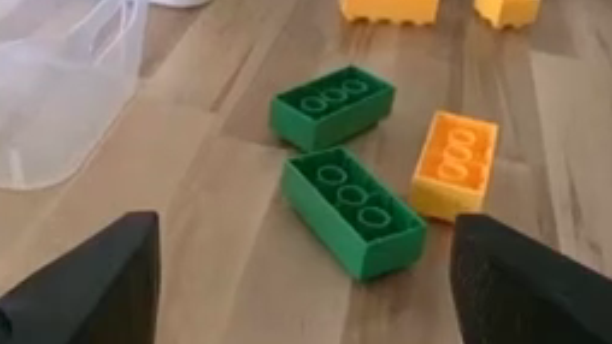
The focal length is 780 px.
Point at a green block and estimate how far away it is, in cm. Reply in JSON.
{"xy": [365, 222], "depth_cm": 32.0}
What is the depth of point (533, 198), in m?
0.382
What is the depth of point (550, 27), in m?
0.561
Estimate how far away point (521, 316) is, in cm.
8.6
